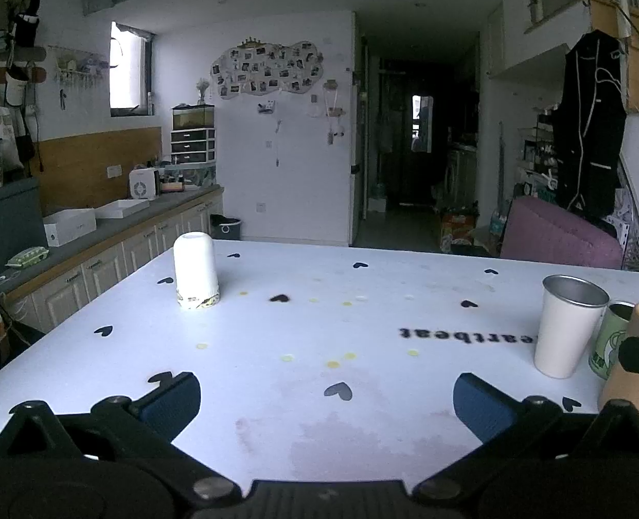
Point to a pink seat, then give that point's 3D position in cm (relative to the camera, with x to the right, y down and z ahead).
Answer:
(560,234), at (77.6, -9.3, 107.0)

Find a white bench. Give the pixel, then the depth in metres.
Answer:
(379,426), 0.320 metres

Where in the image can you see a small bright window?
(127, 67)

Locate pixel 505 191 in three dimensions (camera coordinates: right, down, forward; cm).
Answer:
(135.3, -51.9, 255.5)

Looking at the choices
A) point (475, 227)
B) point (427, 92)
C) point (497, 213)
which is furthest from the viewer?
point (427, 92)

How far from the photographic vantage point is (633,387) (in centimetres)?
26.1

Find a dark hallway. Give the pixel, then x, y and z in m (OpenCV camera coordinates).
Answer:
(418,137), at (1.220, -1.538, 4.519)

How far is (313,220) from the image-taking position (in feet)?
10.18

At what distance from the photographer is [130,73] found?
2.60m

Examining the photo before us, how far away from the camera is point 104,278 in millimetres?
1737

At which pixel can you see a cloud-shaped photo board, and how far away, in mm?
(269, 67), 2734 mm

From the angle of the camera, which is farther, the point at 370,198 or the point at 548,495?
the point at 370,198

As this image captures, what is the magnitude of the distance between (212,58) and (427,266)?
2856mm

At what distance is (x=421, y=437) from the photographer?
11.95 inches

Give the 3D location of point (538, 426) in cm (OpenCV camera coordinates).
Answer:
(5.2, 3.9, 7.4)

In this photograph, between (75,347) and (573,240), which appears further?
(573,240)

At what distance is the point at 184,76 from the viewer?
9.292 feet

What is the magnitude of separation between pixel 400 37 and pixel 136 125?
2.49 metres

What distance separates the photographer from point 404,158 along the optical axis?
180.80 inches

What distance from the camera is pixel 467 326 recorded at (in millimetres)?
491

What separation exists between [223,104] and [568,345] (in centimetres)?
305.7

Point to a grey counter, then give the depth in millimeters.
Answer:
(161, 207), 2268 millimeters

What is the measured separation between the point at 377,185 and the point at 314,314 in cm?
406.2
